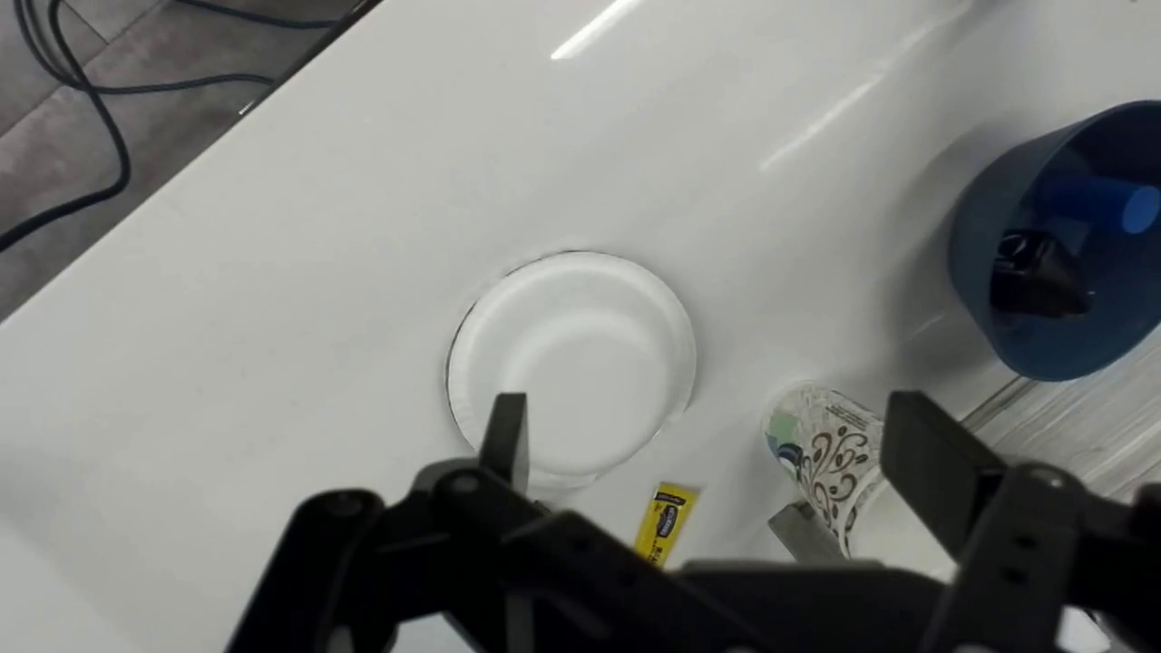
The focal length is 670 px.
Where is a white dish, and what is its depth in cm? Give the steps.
Position in the image: (590, 363)
Opposite edges: (494, 285), (644, 445)
Size in pixels = sqrt((644 - 494)**2 + (445 - 285)**2) = 219 px
Actual size ~ 12.6 cm
Distance from the camera = focal length * actual size / size in pixels = 670 * 12.6 / 219 = 38.5 cm
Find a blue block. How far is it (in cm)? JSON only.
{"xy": [1103, 205], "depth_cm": 42.0}
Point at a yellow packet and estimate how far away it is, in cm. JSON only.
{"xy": [664, 521], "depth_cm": 46.6}
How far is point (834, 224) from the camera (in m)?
0.423
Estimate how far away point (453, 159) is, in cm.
34.6
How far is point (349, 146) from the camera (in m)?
0.331
